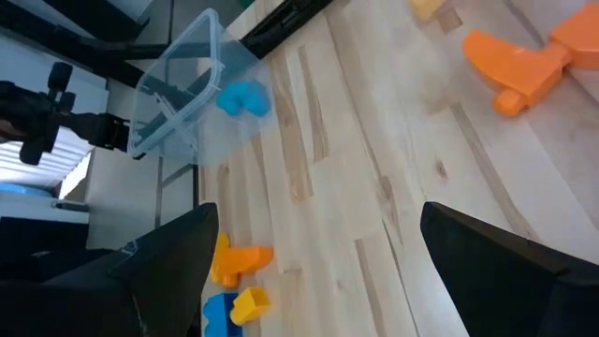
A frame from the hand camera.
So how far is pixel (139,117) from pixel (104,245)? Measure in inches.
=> 121.4
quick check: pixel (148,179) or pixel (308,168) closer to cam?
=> pixel (308,168)
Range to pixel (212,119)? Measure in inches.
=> 20.9
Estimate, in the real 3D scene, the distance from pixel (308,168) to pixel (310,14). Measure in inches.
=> 11.7
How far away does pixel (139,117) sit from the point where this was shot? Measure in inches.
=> 23.3
